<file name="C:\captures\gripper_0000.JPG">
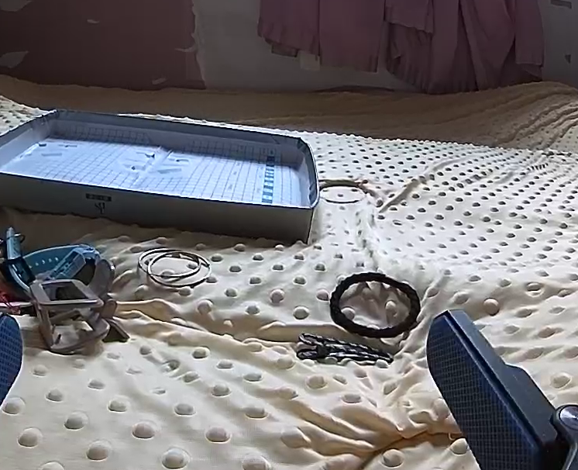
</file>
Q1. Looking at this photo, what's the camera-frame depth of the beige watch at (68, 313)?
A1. about 24.8 centimetres

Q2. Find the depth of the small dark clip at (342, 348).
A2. about 27.3 centimetres

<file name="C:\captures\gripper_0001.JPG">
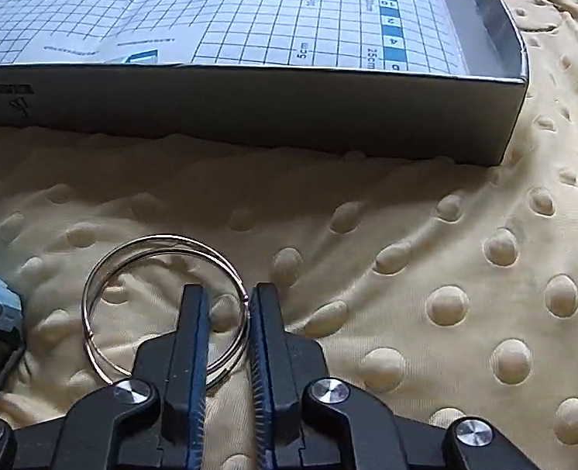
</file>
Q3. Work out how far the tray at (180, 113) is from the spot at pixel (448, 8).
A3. about 16.5 centimetres

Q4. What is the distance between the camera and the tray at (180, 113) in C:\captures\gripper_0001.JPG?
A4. about 14.7 centimetres

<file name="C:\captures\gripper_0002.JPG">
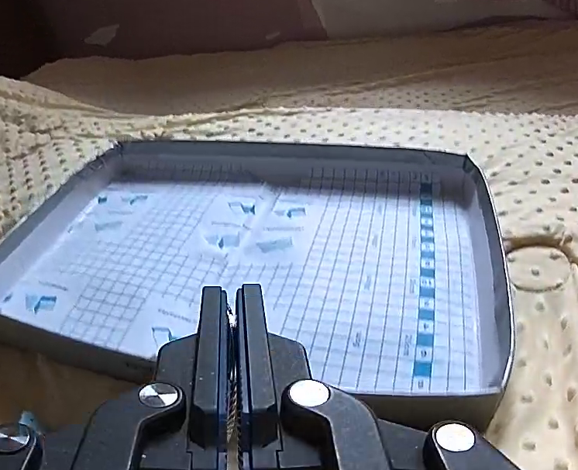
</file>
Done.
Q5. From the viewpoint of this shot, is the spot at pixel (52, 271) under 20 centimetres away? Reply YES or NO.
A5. NO

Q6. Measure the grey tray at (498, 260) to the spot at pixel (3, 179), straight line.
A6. about 52.0 centimetres

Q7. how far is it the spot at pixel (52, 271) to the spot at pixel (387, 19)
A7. about 101.4 centimetres

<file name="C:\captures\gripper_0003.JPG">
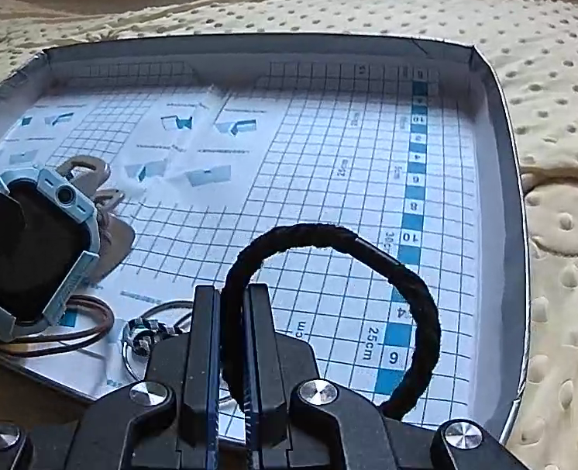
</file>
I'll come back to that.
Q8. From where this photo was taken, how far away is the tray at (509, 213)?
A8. about 18.6 centimetres

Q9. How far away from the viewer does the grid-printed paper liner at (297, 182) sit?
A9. about 24.5 centimetres

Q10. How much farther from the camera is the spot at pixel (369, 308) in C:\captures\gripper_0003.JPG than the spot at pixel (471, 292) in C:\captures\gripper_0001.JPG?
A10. 8.0 centimetres

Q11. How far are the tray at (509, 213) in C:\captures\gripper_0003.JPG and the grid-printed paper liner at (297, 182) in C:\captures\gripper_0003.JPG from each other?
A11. about 10.9 centimetres

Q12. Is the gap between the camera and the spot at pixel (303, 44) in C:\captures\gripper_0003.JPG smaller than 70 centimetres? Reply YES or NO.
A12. YES

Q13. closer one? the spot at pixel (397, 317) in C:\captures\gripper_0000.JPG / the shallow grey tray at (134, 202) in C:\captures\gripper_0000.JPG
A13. the spot at pixel (397, 317) in C:\captures\gripper_0000.JPG

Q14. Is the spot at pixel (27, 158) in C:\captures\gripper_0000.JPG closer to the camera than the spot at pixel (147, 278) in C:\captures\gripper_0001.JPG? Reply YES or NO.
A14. NO

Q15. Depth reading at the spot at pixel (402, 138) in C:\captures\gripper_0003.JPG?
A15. about 26.1 centimetres

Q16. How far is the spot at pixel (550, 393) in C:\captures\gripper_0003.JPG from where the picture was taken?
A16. about 15.1 centimetres

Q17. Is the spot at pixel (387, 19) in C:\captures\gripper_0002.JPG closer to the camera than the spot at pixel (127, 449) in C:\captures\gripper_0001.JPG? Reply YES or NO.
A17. NO

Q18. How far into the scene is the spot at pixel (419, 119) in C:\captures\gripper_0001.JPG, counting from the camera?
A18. about 13.9 centimetres

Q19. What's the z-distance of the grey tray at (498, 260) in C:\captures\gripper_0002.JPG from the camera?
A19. about 27.8 centimetres

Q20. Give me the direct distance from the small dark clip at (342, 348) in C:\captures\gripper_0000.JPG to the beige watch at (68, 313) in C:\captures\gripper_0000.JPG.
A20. about 15.8 centimetres

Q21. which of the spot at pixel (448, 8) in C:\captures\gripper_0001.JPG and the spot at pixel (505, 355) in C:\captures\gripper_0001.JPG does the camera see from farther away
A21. the spot at pixel (448, 8) in C:\captures\gripper_0001.JPG

